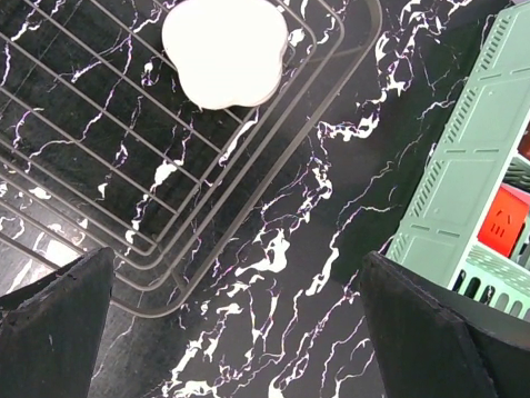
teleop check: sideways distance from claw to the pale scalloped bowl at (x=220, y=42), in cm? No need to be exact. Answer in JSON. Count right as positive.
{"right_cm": -1}
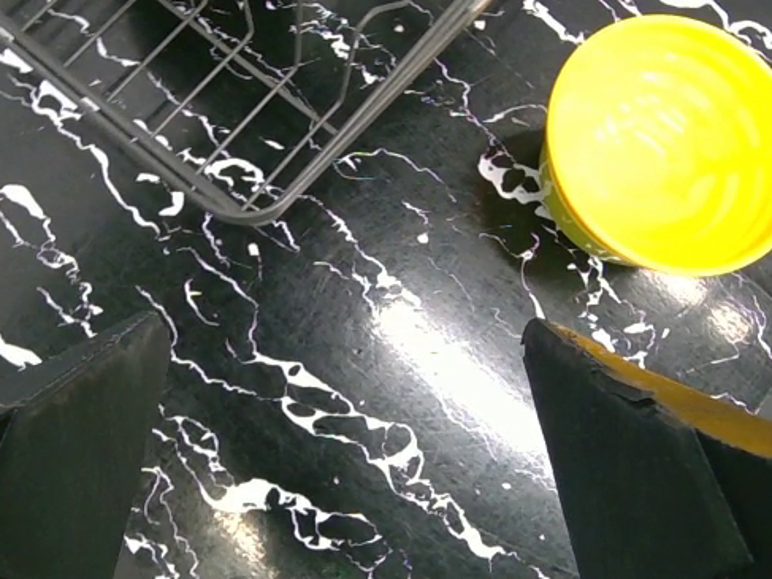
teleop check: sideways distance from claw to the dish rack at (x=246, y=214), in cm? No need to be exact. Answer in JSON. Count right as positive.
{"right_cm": -6}
